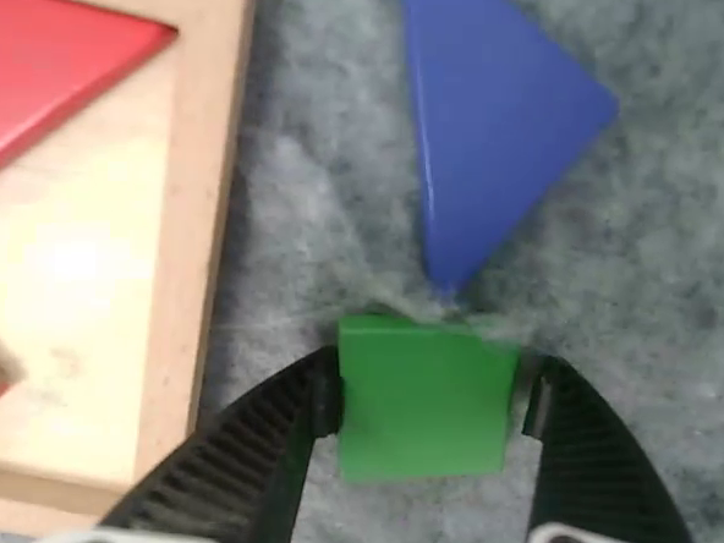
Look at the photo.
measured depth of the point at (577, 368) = 12.3cm
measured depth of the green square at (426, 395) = 12.2cm
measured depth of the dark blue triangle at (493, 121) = 10.1cm
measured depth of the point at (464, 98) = 9.9cm
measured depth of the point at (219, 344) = 12.0cm
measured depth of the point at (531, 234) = 11.3cm
